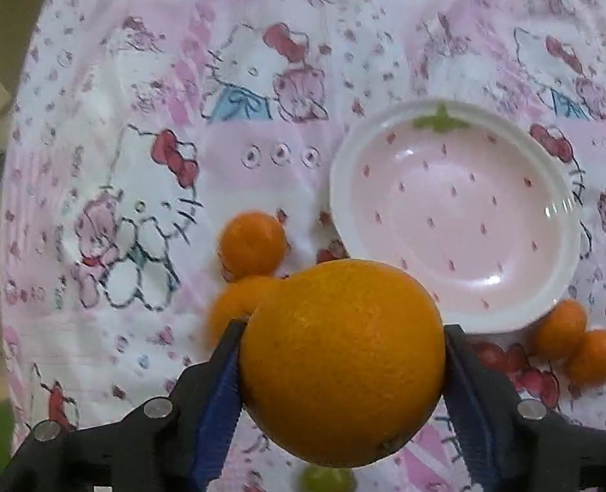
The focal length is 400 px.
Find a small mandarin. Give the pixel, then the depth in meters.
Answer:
(252, 244), 0.246 meters

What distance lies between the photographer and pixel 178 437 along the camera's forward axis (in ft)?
0.239

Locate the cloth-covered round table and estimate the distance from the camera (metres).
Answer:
[407,9], 0.362 metres

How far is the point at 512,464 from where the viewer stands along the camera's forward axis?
60 millimetres

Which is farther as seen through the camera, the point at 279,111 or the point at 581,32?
the point at 581,32

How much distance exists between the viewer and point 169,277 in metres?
0.251

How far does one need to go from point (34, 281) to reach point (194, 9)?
11.90 inches

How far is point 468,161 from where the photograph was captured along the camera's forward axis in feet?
1.029

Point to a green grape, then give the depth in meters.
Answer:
[326,482], 0.199 meters

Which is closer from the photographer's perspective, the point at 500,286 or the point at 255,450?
the point at 255,450

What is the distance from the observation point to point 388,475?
215 millimetres

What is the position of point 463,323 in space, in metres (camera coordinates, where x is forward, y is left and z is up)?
(0.233, -0.100, -0.050)

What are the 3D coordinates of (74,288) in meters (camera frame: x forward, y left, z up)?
(0.247, 0.160, -0.030)

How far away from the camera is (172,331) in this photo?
241 millimetres

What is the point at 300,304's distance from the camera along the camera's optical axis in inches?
3.76

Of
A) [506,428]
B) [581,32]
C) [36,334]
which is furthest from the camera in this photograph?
[581,32]

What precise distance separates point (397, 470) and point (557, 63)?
43.6 centimetres

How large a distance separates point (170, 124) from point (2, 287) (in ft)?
0.681

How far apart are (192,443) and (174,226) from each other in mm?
210

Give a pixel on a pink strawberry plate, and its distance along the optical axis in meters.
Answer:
[455,220], 0.293 meters

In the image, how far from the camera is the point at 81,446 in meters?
0.068
